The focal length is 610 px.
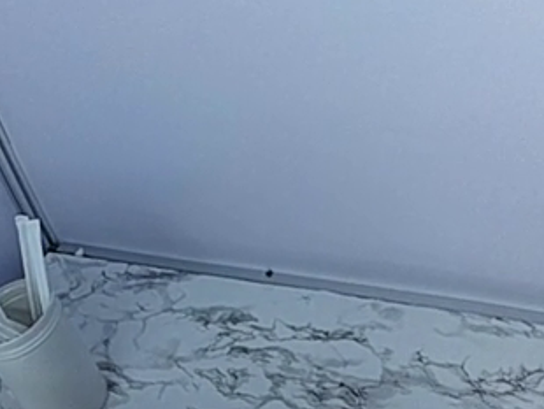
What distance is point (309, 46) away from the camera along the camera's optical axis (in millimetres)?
611

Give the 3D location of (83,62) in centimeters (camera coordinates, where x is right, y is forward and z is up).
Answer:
(-24.4, 75.5, 19.0)

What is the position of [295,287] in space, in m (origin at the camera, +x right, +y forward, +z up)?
(0.030, 0.772, -0.106)

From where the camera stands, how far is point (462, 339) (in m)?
0.64

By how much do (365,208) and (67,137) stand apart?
17.67 inches

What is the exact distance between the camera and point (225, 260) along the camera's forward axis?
0.85m

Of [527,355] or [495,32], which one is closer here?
[495,32]

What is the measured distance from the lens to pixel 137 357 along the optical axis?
0.72 meters

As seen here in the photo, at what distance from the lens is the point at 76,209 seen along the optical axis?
94.7cm

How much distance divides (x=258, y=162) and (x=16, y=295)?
327 millimetres

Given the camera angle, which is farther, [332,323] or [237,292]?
[237,292]

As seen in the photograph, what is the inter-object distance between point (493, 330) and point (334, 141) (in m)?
0.28

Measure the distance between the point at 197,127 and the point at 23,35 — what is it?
0.951 ft

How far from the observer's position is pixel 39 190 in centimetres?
96.3

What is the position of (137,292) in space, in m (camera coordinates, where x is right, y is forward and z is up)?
(-0.190, 0.834, -0.122)

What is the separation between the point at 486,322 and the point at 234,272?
0.35 meters

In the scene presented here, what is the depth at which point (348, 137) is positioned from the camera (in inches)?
25.76

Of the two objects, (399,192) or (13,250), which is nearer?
(399,192)

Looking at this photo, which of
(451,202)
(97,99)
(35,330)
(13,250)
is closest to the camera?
(35,330)

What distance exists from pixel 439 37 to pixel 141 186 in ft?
1.56

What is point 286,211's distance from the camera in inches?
29.73

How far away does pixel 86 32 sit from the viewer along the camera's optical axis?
724mm

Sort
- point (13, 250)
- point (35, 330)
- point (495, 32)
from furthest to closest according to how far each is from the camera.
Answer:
point (13, 250), point (35, 330), point (495, 32)
